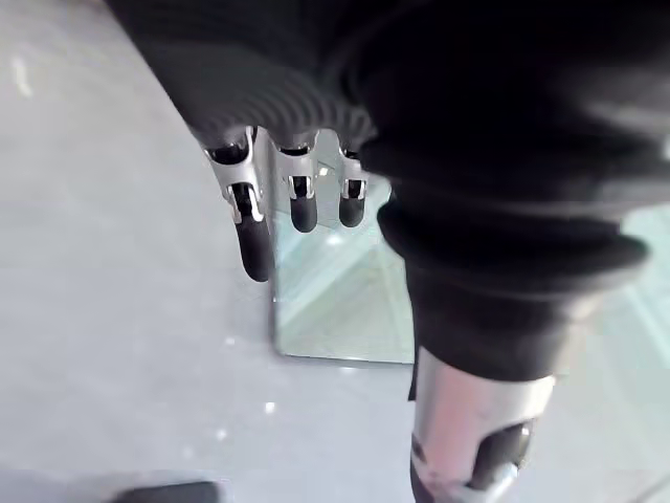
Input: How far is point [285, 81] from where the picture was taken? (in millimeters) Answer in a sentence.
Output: Point [285, 81] appears at a camera distance of 69 mm.
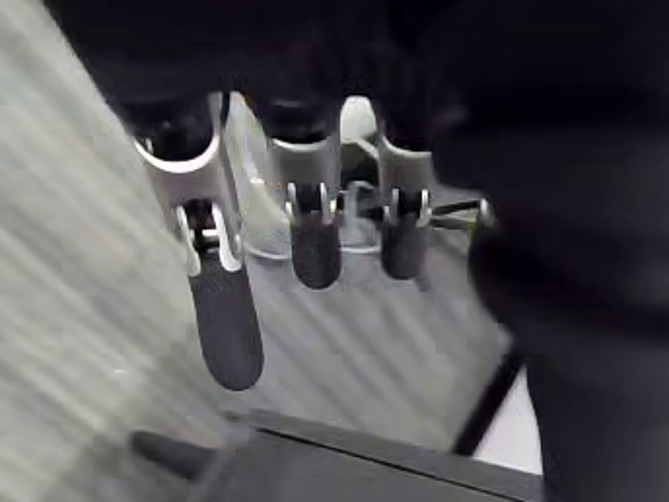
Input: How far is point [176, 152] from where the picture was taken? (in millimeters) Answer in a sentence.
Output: Point [176, 152] appears at a camera distance of 107 mm.
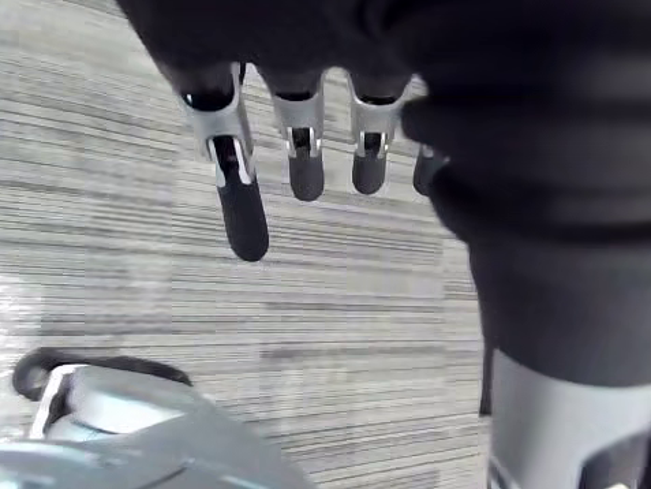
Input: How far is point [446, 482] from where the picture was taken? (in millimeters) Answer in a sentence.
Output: Point [446, 482] appears at a camera distance of 700 mm.
